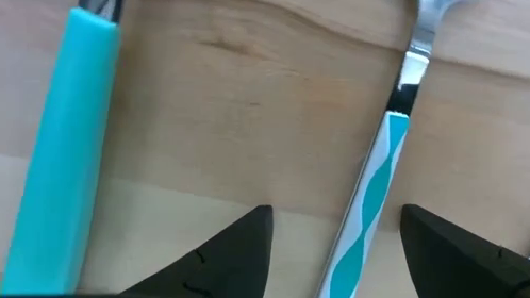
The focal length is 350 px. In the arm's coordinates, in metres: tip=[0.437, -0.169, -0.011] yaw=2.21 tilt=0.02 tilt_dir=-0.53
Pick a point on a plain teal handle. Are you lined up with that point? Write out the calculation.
Plain teal handle: at (63, 146)
Where the gripper would land: (344, 225)
Offset right in the picture: about -0.068 m
Offset up in the picture: about 0.033 m
Picture right, in the arm's axes = (cos(yaw), sin(yaw)) = (cos(2.21), sin(2.21)) = (-0.597, 0.803)
Picture up, in the arm's axes = (-sin(yaw), cos(yaw)) = (-0.803, -0.597)
Move = offset right * picture right + offset up * picture up = -0.068 * (-0.597, 0.803) + 0.033 * (-0.803, -0.597) = (0.014, -0.074) m
Target = tip + move = (0.437, -0.169) + (0.014, -0.074) = (0.451, -0.243) m
Distance to move = sqrt(0.014^2 + (-0.074)^2) = 0.075 m
Lined up (within 0.02 m)? 0.075 >= 0.02, so no
